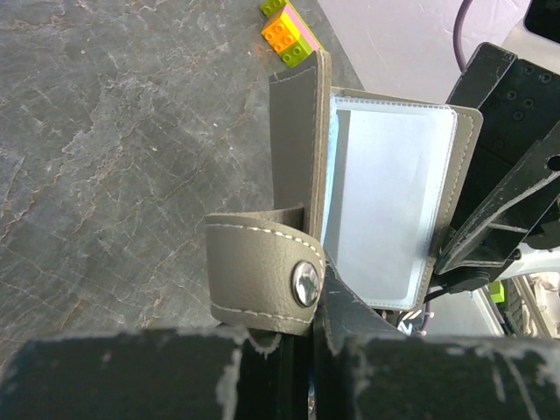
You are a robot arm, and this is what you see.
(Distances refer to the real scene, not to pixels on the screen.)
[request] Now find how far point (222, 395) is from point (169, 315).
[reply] 9.1 inches
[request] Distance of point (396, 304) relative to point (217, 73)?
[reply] 10.9 inches
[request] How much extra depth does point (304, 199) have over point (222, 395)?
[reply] 3.4 inches
